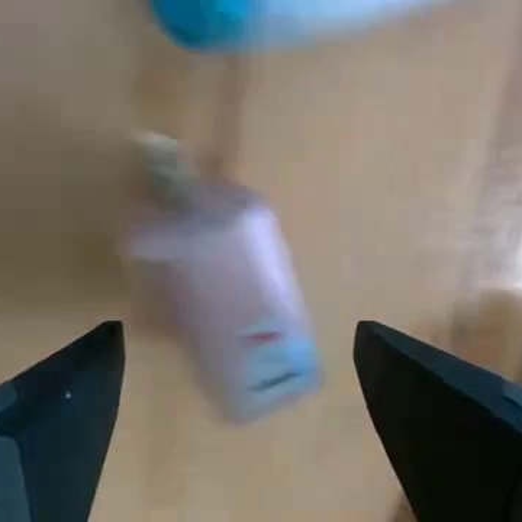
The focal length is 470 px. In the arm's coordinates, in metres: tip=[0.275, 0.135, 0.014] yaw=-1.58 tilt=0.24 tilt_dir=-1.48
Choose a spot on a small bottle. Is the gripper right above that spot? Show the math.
Small bottle: pixel (222, 313)
Spot straight below the gripper: (244, 343)
Gap right in the image ≈ -0.012 m
Gap up in the image ≈ 0.019 m
Image right, in the arm's axes = (cos(yaw), sin(yaw)) = (cos(-1.58), sin(-1.58)) = (-0.009, -1.000)
Image up, in the arm's axes = (-sin(yaw), cos(yaw)) = (1.000, -0.009)
Move = gap right * image right + gap up * image up = -0.012 * (-0.009, -1.000) + 0.019 * (1.000, -0.009) = (0.019, 0.012) m
New position = tip + move = (0.275, 0.135) + (0.019, 0.012) = (0.294, 0.147) m
Length of the move = sqrt(0.019^2 + 0.012^2) = 0.022 m
Lined up (within 0.02 m)? 0.022 >= 0.02, so no
